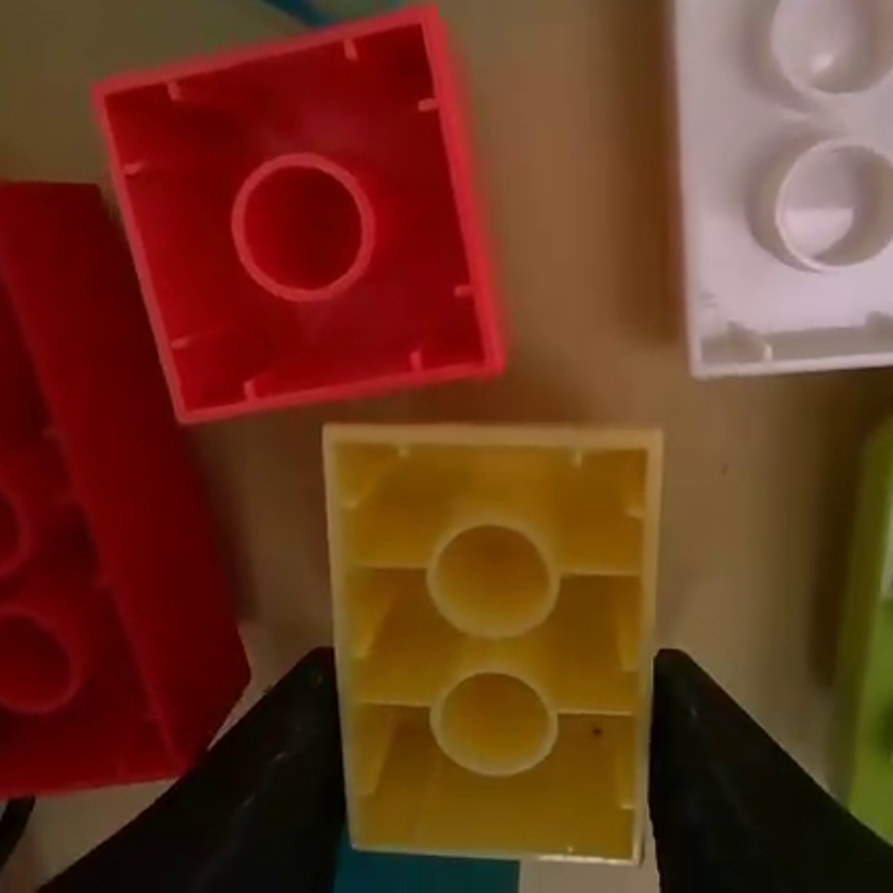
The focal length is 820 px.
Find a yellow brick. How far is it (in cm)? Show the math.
Position in the image: (493, 643)
Opposite edges: (335, 635), (652, 647)
Apparent size = √((652 - 335)² + (647 - 635)²) = 317 px
Actual size ≈ 3.2 cm
Depth = focal length × actual size / apparent size = 820 × 3.2 / 317 = 8.3 cm
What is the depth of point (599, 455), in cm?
8.3
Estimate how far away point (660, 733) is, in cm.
8.6
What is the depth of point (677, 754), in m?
0.078
